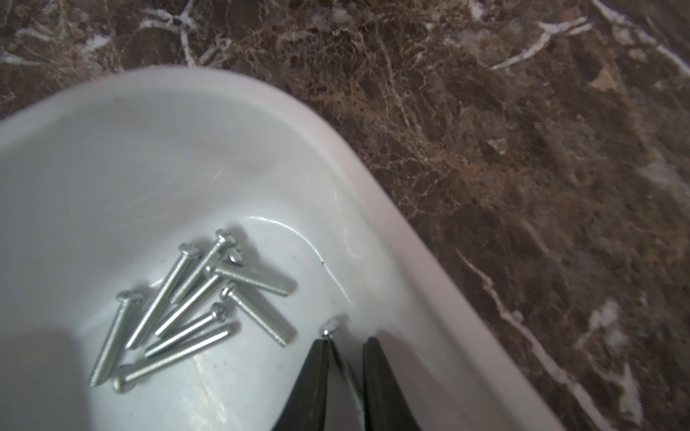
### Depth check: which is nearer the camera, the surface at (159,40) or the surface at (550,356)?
The surface at (550,356).

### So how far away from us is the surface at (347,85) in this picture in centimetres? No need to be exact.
13 cm.

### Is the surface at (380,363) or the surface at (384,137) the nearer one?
The surface at (380,363).

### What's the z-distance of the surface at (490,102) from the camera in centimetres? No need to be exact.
13 cm.

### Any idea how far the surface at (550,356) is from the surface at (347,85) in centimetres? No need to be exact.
15 cm.

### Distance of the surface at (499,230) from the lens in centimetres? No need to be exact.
11 cm.

